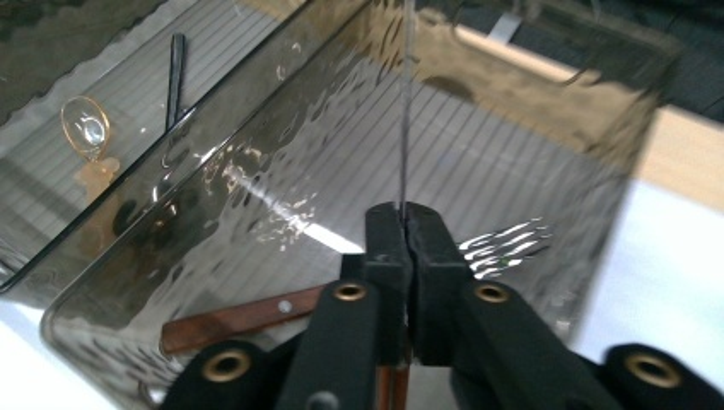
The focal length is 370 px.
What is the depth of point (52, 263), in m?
0.137
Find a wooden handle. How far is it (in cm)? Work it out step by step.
Pixel: (239, 318)
Endpoints: (239, 304), (246, 332)
Size in the image = sqrt((246 - 239)^2 + (332 - 304)^2) = 29 px
Physical size: about 1.4 cm
Depth = focal length * physical size / size in the image = 370 * 1.4 / 29 = 17.9 cm
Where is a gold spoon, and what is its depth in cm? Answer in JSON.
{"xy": [87, 128], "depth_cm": 25.1}
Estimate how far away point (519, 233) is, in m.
0.217
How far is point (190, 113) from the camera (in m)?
0.162
